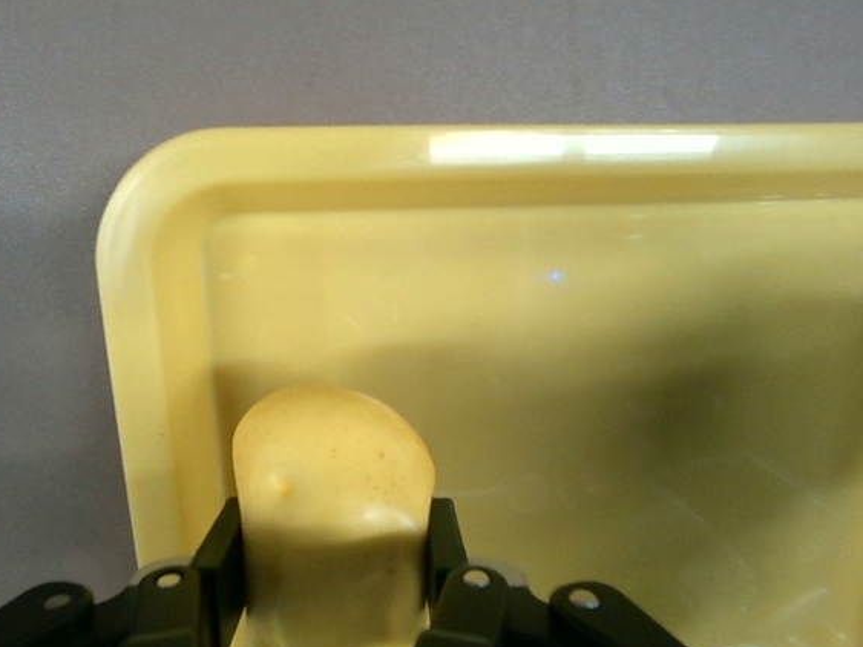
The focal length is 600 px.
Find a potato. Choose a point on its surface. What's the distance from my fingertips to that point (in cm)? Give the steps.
Where the fingertips would meet: at (339, 556), depth ≈ 16.4 cm
Potato: at (331, 494), depth ≈ 13.2 cm
Ahead = object depth − fingertip depth = 13.2 − 16.4 = -3.2 cm
Right of the fingertips ≈ 0.0 cm
Down from the fingertips ≈ -2.6 cm
Straight-line distance = √(ahead² + right² + down²) = √((-3.2)² + 0.0² + (-2.6)²) = 4.1 cm
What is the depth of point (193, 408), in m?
0.20
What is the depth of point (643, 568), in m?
0.24
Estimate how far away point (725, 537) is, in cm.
24.1
